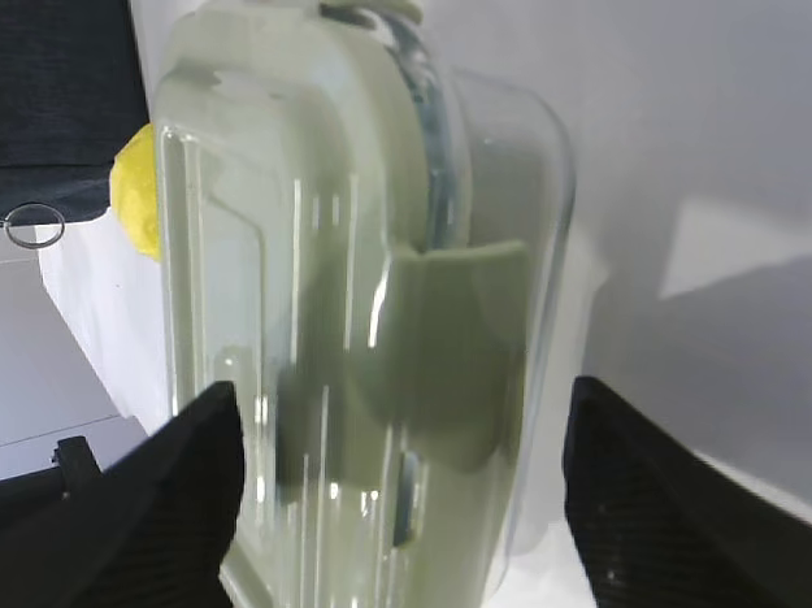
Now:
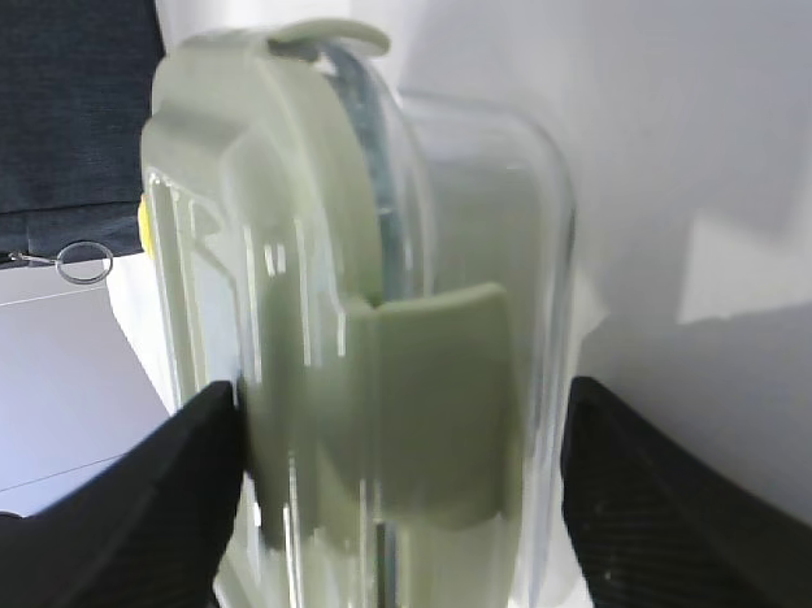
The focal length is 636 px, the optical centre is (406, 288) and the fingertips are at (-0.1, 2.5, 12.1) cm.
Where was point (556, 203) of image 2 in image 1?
[560, 177]
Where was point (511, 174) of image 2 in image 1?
[523, 148]
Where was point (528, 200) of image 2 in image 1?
[532, 177]
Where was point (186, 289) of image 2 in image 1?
[192, 246]
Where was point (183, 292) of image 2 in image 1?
[188, 250]
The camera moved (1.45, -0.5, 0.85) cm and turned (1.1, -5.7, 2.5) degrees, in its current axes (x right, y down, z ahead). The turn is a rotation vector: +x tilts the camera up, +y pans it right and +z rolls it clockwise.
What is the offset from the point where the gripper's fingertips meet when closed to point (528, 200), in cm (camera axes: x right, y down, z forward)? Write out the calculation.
Same point in image 1: (532, 177)
Lens distortion: small
With the camera's turn undone = (532, 177) rotated by (-1.1, 5.7, -2.5) degrees = (594, 180)
Parallax in x = 594 - 528 = 66 px
Pixels from centre = 594 - 406 = 188 px
Depth = (focal length · move right - pixels from centre · move ahead) / parallax = (636 · 1.45 - 188 · 0.85) / 66 = (922.2 - 159.8) / 66 = 762.4 / 66 = 11.6 cm
Right of the camera = (x - centre x) · depth / focal length = (528 - 406) · 11.6 / 636 = 2.2 cm
Down from the camera = (y - centre y) · depth / focal length = (200 - 288) · 11.6 / 636 = -1.6 cm
From the fingertips = (right, down, depth) - fingertips = (2.2, -1.6, 11.6) - (-0.1, 2.5, 12.1) = (2.3, -4.1, -0.5) cm
Would closing now pinch that exact spot? no
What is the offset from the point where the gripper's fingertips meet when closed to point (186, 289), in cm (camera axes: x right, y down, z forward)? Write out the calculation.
Same point in image 1: (192, 246)
Lens distortion: small
With the camera's turn undone = (192, 246) rotated by (-1.1, 5.7, -2.5) degrees = (259, 267)
Parallax in x = 259 - 186 = 73 px
Pixels from centre = 259 - 406 = -147 px
Depth = (focal length · move right - pixels from centre · move ahead) / parallax = (636 · 1.45 - (-147) · 0.85) / 73 = (922.2 - (-124.95)) / 73 = 1047.15 / 73 = 14.3 cm
Right of the camera = (x - centre x) · depth / focal length = (186 - 406) · 14.3 / 636 = -4.9 cm
Down from the camera = (y - centre y) · depth / focal length = (289 - 288) · 14.3 / 636 = 0.0 cm
From the fingertips = (right, down, depth) - fingertips = (-4.9, 0.0, 14.3) - (-0.1, 2.5, 12.1) = (-4.8, -2.5, 2.2) cm
Would closing now pinch that exact spot? no
